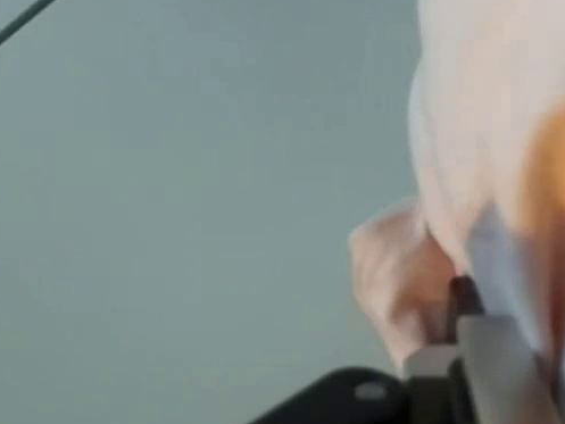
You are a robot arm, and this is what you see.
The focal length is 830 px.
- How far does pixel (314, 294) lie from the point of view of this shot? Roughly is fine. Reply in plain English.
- It's about 84 centimeters away.
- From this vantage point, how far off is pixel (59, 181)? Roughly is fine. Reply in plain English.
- 76 centimeters.
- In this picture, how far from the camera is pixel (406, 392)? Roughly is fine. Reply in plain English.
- I'd say 12 centimeters.
